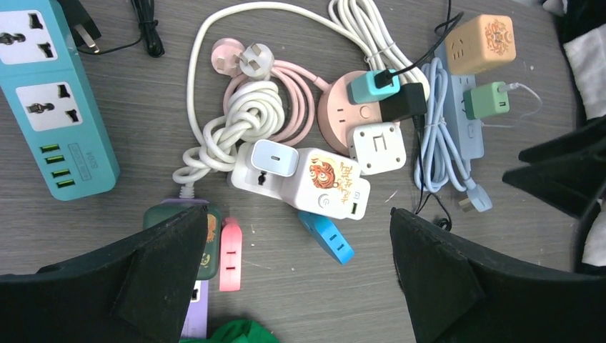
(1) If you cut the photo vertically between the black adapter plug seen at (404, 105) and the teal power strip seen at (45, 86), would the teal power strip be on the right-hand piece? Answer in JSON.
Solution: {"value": "no"}
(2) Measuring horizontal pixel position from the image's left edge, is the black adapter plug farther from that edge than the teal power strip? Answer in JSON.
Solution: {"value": "yes"}
